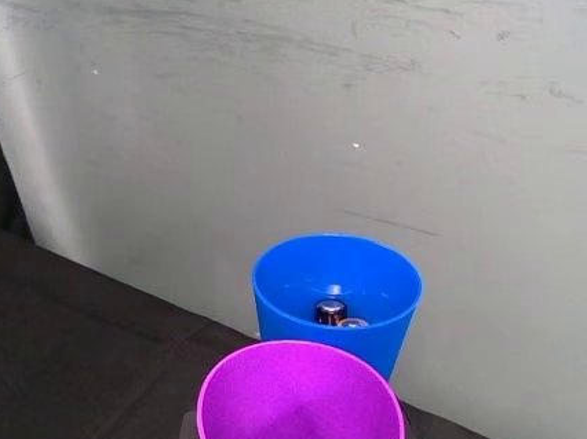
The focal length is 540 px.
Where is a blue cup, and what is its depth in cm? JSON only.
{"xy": [301, 271], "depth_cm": 23.2}
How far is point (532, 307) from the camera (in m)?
0.625
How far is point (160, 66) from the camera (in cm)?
72.3
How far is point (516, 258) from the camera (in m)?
0.604
